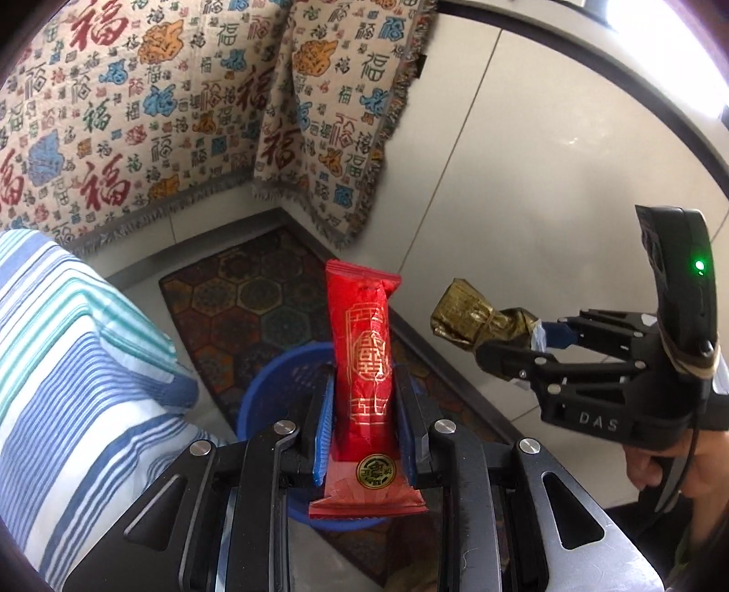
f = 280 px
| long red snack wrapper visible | yes |
